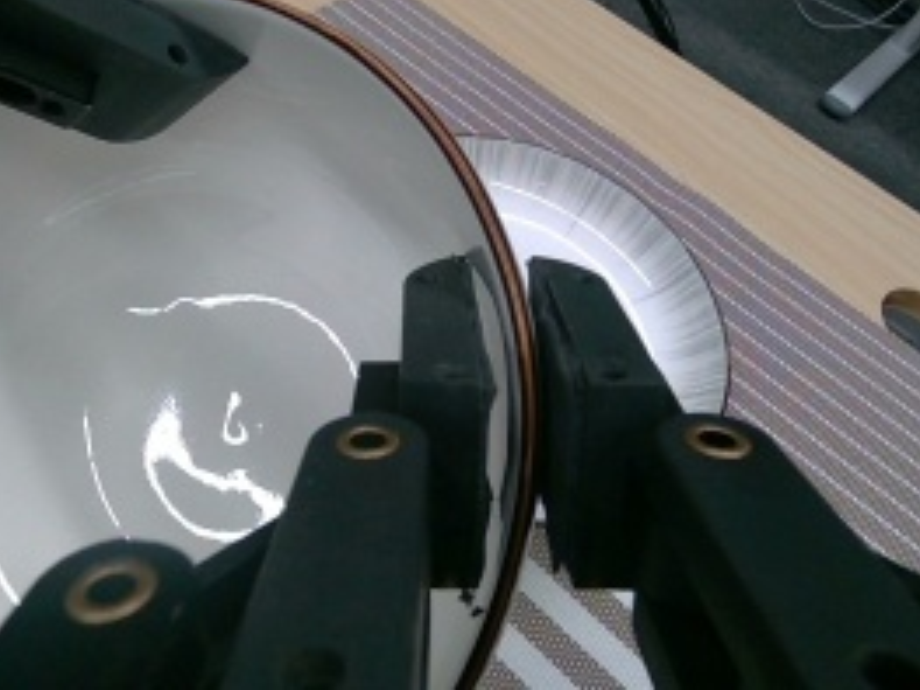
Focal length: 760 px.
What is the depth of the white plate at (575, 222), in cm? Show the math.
Real span ≈ 14.8 cm
Edges: (469, 136), (725, 359)
Span in the image = √((725 - 469)² + (359 - 136)²) = 340 px
Depth = focal length × real span / span in the image = 760 × 14.8 / 340 = 33.1 cm
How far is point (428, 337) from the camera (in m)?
0.078
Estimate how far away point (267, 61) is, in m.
0.097
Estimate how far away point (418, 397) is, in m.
0.070
